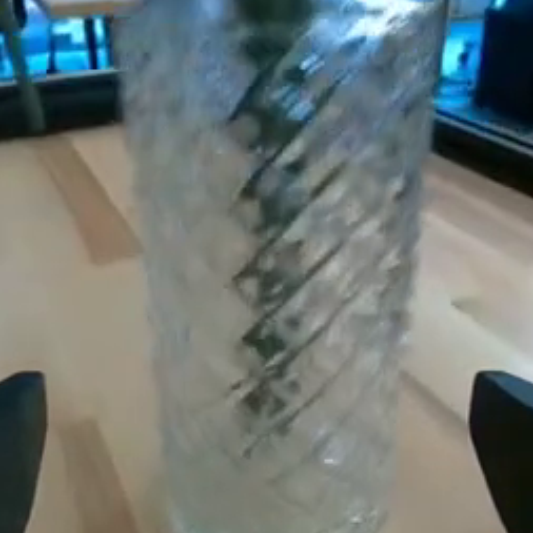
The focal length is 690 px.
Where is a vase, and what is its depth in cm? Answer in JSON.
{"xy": [279, 57], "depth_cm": 10.3}
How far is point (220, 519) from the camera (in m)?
0.147
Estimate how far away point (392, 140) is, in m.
0.115
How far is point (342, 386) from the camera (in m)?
0.131
